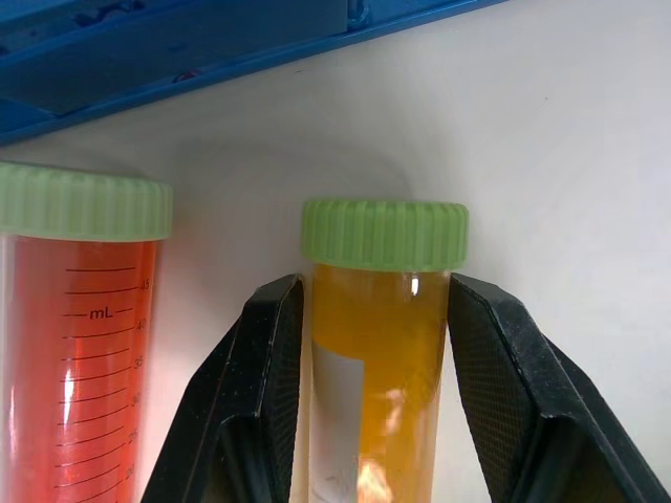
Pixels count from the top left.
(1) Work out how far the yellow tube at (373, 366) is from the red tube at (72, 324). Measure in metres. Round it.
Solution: Roughly 0.07 m in a straight line.
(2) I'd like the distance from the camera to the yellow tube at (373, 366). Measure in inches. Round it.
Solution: About 4 in.
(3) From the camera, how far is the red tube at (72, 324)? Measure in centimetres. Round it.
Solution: The red tube at (72, 324) sits about 9 cm away.
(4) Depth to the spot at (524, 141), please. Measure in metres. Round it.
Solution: 0.10 m.
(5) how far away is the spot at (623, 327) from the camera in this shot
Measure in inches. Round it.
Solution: 4 in.
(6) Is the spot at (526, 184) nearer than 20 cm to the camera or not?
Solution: yes
